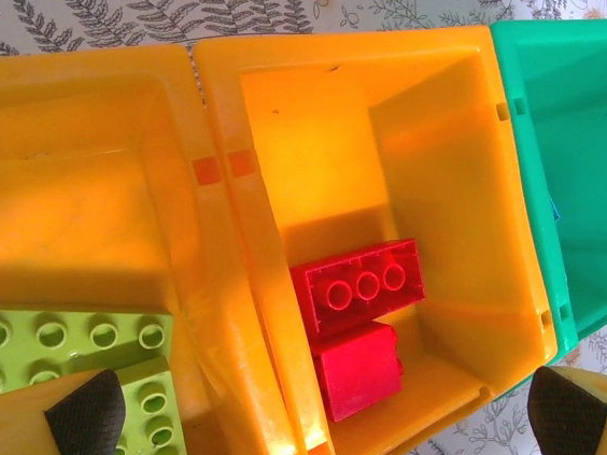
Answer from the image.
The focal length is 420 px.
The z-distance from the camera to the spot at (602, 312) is 25 centimetres.
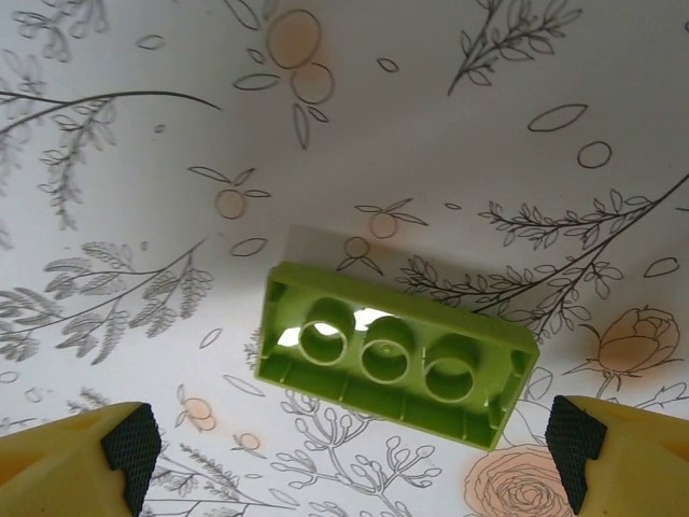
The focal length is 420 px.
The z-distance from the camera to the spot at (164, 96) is 10 centimetres.
